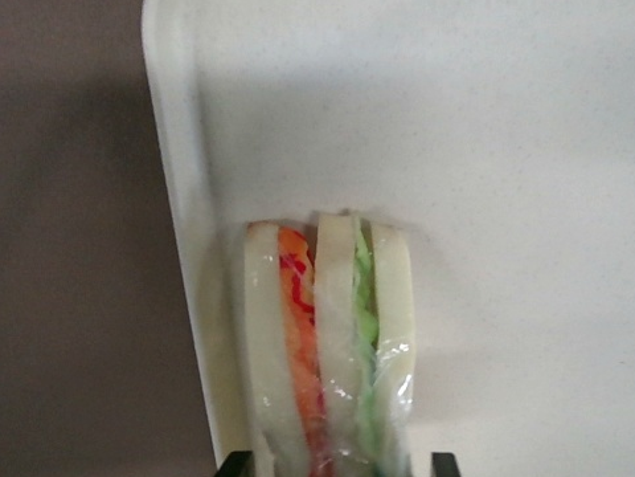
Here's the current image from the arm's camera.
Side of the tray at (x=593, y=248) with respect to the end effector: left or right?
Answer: Compared with the jaws, the tray at (x=593, y=248) is off to the right.
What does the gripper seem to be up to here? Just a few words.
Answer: Picking up or placing a wrapped sandwich
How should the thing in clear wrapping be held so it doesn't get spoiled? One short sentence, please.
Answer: Grip it gently by its sides so the soft bread isn't squashed.
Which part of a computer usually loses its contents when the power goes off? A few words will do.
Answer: The RAM (main memory)
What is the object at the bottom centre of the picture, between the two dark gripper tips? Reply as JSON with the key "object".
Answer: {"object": "sandwich"}
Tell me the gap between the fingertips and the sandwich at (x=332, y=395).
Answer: From the fingertips, the distance to the sandwich at (x=332, y=395) comes to 3.6cm.
